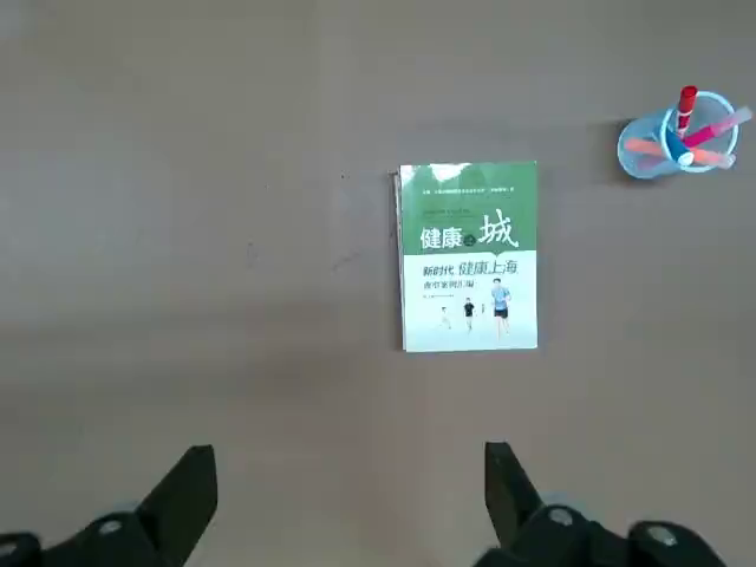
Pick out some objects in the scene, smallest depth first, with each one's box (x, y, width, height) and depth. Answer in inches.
red marker: [677, 85, 21, 51]; 19.9 in
pink marker: [683, 106, 69, 42]; 20.7 in
blue marker: [665, 128, 28, 39]; 20.8 in
blue plastic cup: [617, 91, 122, 89]; 21.3 in
orange marker: [624, 138, 111, 31]; 22.7 in
green and white book: [395, 162, 142, 190]; 23.0 in

